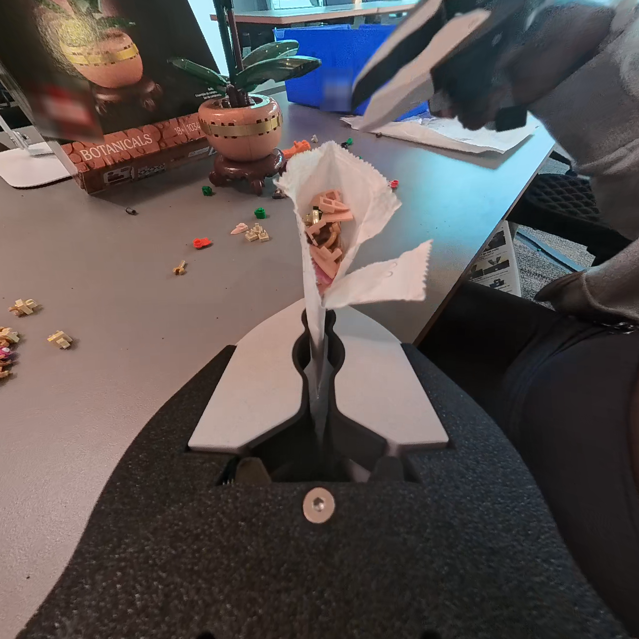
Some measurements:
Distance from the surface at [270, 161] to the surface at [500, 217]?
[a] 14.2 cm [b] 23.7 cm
b
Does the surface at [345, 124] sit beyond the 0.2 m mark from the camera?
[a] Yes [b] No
a
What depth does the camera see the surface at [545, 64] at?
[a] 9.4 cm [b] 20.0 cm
b
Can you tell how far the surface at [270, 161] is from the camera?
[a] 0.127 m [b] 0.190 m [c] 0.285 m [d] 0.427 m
c
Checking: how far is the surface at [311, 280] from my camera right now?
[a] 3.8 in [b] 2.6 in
a
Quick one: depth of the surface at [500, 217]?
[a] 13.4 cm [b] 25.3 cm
b
